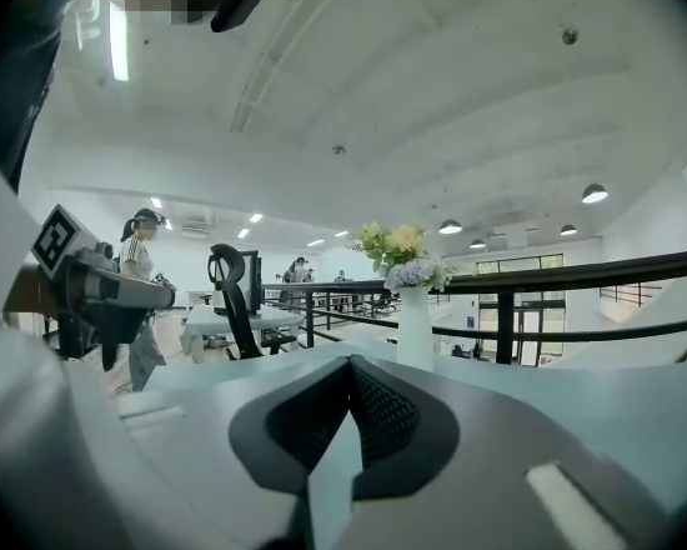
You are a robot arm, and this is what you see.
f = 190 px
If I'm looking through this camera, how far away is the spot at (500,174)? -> 316.6 cm, roughly.
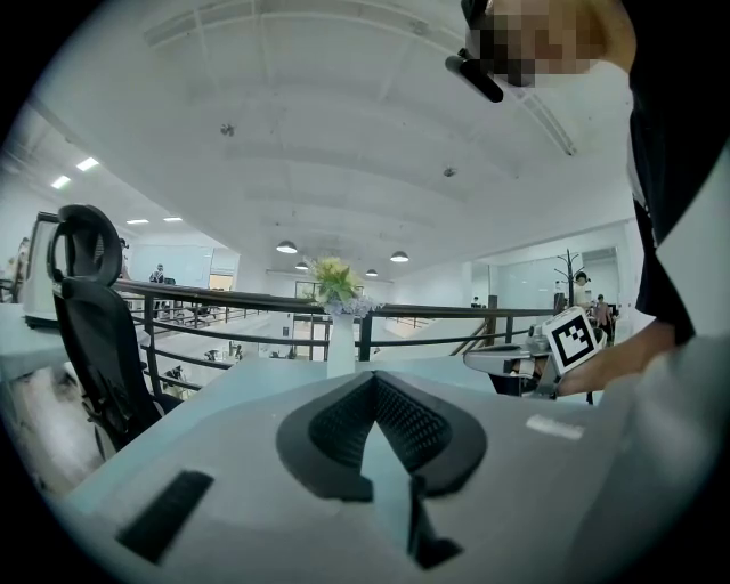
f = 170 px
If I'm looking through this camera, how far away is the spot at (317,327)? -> 743.9 cm, roughly.
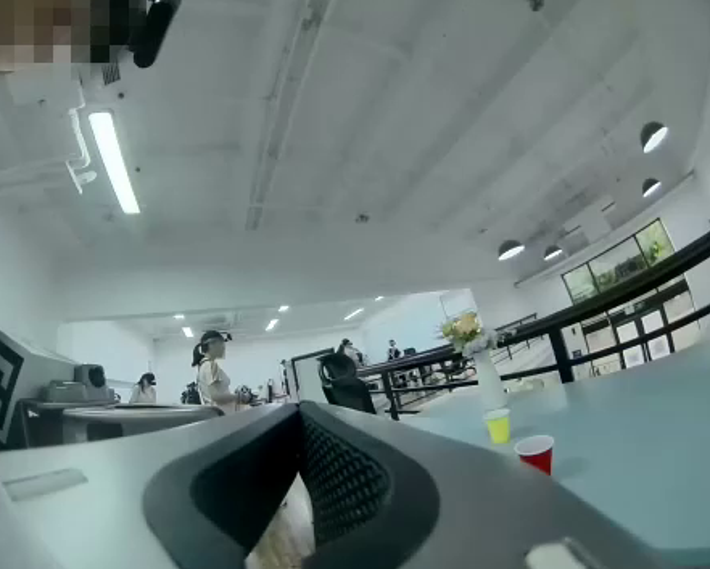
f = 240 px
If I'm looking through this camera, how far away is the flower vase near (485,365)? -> 93.7 cm, roughly.
